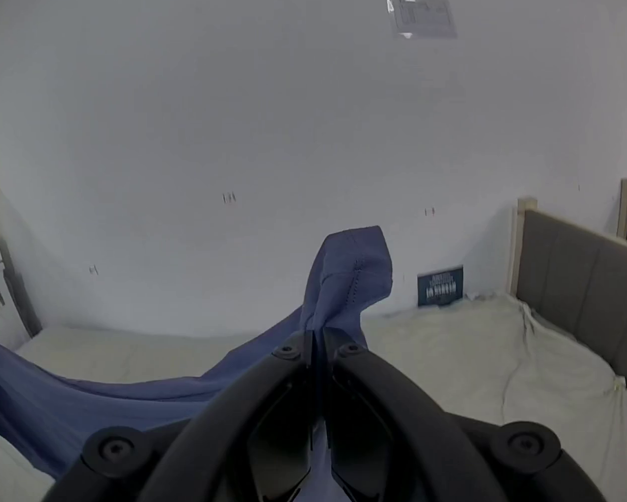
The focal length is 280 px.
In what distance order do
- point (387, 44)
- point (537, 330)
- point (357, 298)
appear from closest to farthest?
point (357, 298) → point (537, 330) → point (387, 44)

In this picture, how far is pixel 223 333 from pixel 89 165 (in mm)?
775

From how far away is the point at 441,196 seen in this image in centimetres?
82.5

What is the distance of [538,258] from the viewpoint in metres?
0.686

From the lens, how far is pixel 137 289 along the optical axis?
930mm

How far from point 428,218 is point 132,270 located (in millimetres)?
1040

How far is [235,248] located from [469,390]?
2.481ft

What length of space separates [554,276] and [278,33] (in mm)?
1074

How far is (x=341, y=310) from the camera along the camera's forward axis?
0.134 meters

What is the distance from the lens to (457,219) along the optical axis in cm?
85.0

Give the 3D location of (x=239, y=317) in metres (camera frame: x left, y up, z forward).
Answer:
(0.254, -0.234, 0.956)

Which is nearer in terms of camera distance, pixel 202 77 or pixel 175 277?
pixel 202 77

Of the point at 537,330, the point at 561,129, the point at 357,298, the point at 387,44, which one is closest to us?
the point at 357,298

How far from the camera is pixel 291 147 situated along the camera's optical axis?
2.536ft

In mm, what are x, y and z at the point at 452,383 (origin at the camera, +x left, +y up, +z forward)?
(-319, -323, 576)

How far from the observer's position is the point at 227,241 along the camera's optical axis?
86.6cm

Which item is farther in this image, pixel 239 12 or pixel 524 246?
pixel 524 246

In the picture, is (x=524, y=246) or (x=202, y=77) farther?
(x=524, y=246)

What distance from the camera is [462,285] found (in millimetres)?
930

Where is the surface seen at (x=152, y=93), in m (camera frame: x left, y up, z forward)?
(0.517, 0.473, 0.705)

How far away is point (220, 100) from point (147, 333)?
35.52 inches

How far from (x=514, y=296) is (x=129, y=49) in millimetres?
1583

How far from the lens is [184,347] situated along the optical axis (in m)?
0.897
